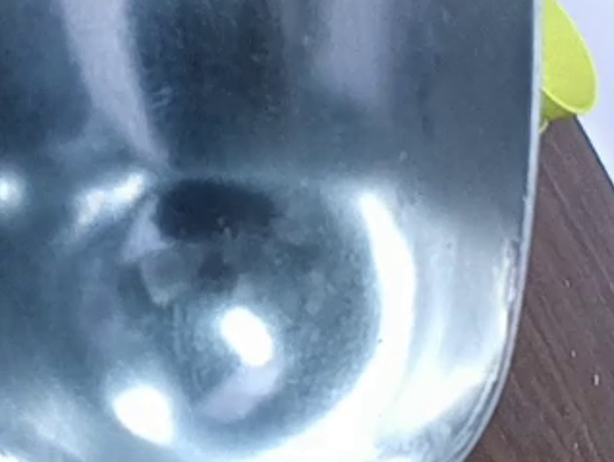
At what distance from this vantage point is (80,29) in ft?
0.360

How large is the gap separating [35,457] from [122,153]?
0.187ft

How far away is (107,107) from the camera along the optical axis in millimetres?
115

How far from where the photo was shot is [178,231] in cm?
11.9

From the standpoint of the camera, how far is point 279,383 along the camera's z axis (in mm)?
114

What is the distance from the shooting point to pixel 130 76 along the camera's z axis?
114 millimetres

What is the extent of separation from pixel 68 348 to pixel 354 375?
0.050 m

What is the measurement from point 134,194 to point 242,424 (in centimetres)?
4.7

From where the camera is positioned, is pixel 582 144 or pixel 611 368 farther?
pixel 582 144

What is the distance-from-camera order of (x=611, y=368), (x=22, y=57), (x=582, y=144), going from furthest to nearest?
(x=582, y=144)
(x=611, y=368)
(x=22, y=57)

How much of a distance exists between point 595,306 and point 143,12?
1.367 feet

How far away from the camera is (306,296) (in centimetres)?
11.6

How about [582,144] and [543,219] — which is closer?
[543,219]

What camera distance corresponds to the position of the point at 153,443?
10.7 cm

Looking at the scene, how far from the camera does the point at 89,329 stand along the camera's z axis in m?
0.111

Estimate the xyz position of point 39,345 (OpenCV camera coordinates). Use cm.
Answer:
(-4.6, 2.0, 10.6)

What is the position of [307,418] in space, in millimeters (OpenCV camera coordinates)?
(1, 33, 111)

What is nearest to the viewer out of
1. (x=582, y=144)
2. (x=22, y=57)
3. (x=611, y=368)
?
(x=22, y=57)

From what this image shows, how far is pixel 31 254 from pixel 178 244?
0.089ft

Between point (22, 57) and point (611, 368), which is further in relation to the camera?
point (611, 368)

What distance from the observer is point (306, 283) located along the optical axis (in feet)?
0.381

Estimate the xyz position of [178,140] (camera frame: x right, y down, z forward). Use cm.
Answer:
(-2.3, -1.7, 11.7)

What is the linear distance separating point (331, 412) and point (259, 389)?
13 mm
